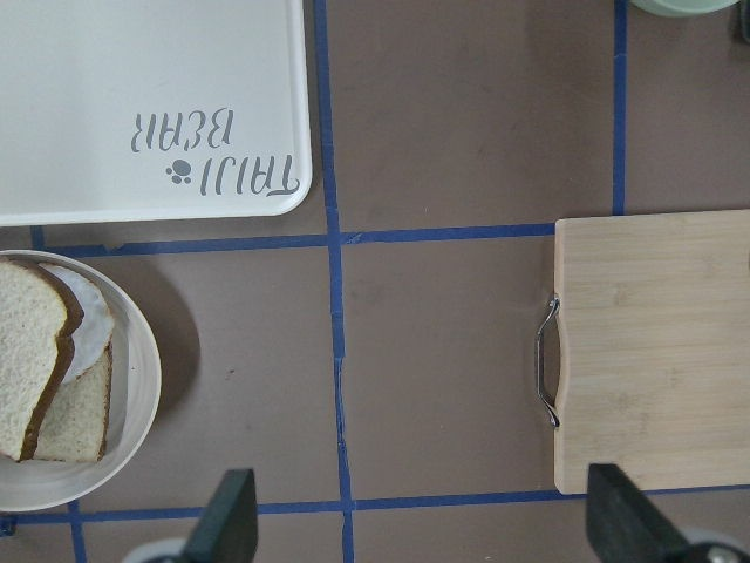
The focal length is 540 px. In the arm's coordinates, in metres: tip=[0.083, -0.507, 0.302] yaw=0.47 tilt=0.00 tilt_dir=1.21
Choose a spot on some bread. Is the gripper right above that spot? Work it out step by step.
Bread: at (40, 310)
Going straight down, the gripper lands at: (391, 317)
Offset right in the picture ≈ -0.268 m
Offset up in the picture ≈ 0.018 m
Picture right, in the arm's axes = (cos(yaw), sin(yaw)) = (cos(0.47), sin(0.47)) = (0.892, 0.453)
Picture up, in the arm's axes = (-sin(yaw), cos(yaw)) = (-0.453, 0.892)
Move = offset right × picture right + offset up × picture up = -0.268 × (0.892, 0.453) + 0.018 × (-0.453, 0.892) = (-0.247, -0.105) m
Goal = tip + move = (0.083, -0.507) + (-0.247, -0.105) = (-0.164, -0.612) m
Length of the move = √((-0.247)² + (-0.105)²) = 0.268 m
Lined up (within 0.02 m)? 0.268 ≥ 0.02, so no
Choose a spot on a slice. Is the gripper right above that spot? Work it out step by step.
Slice: at (76, 421)
Going straight down, the gripper lands at: (391, 317)
Offset right in the picture ≈ -0.266 m
Offset up in the picture ≈ -0.081 m
Picture right, in the arm's axes = (cos(yaw), sin(yaw)) = (cos(0.47), sin(0.47)) = (0.892, 0.453)
Picture up, in the arm's axes = (-sin(yaw), cos(yaw)) = (-0.453, 0.892)
Move = offset right × picture right + offset up × picture up = -0.266 × (0.892, 0.453) + (-0.081) × (-0.453, 0.892) = (-0.201, -0.193) m
Goal = tip + move = (0.083, -0.507) + (-0.201, -0.193) = (-0.118, -0.700) m
Length of the move = √((-0.201)² + (-0.193)²) = 0.279 m
Lined up (within 0.02 m)? 0.279 ≥ 0.02, so no
